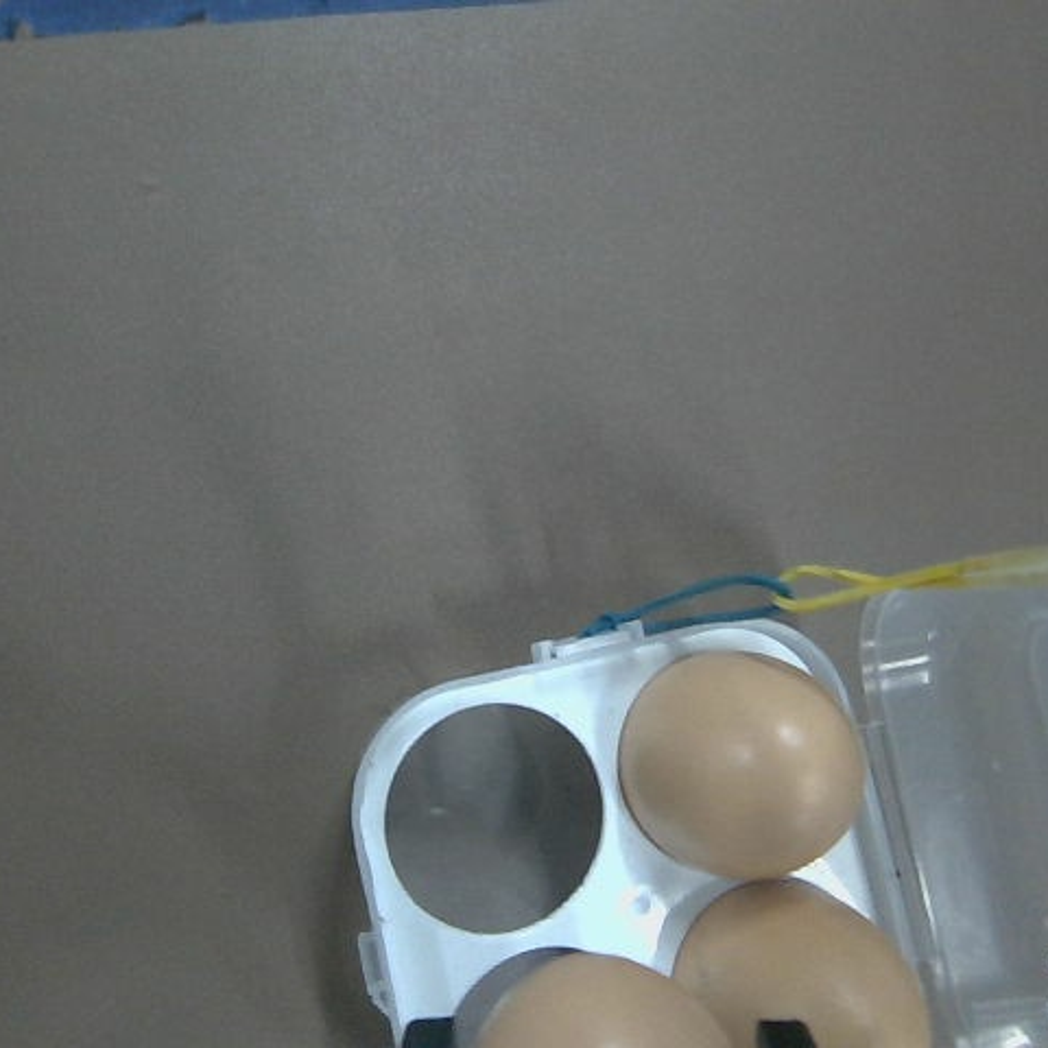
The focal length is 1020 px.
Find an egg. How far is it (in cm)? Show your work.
Position in the image: (741, 763)
Edges: (625, 727), (860, 805)
Size in the image = sqrt((860 - 625)**2 + (805 - 727)**2) = 248 px
True size ~ 4.5 cm
Depth = focal length * true size / size in the image = 1020 * 4.5 / 248 = 18.5 cm
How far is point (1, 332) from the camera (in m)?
0.211
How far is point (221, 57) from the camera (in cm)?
23.1
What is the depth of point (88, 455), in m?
0.212
